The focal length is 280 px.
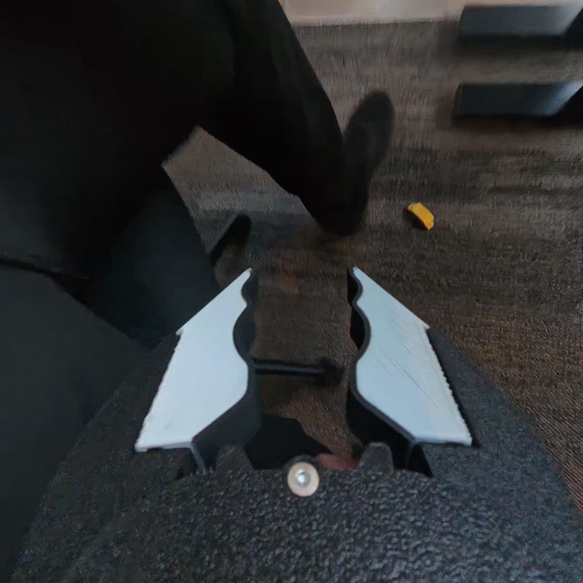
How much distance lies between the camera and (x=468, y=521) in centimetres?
4.4

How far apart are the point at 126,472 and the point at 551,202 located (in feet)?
2.752

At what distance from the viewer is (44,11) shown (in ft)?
0.475

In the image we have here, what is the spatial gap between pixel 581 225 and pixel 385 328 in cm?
77.8

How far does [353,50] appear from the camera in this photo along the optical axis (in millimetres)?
724

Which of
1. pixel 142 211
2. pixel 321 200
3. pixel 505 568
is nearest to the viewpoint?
pixel 505 568

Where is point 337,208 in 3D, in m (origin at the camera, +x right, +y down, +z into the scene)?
(0.097, -0.170, 0.578)

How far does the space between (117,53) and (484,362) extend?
72.7cm

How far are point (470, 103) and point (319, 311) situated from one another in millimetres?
576

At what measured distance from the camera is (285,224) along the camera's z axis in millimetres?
713

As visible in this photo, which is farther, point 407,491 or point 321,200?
point 321,200

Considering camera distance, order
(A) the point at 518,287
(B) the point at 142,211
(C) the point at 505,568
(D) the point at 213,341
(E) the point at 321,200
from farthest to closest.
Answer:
1. (A) the point at 518,287
2. (E) the point at 321,200
3. (B) the point at 142,211
4. (D) the point at 213,341
5. (C) the point at 505,568

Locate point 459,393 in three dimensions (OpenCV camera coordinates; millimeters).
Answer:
(44, 27, 70)

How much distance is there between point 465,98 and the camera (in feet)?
2.047

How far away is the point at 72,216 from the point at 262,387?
0.585 meters

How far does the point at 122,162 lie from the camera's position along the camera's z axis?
7.40 inches

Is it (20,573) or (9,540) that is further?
(9,540)

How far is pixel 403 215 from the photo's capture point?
2.144 feet

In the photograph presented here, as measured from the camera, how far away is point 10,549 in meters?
0.095

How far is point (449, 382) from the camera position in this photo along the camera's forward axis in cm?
7.3

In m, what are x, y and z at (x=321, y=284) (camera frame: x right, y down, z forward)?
(0.074, -0.016, 0.675)

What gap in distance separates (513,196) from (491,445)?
0.755 meters
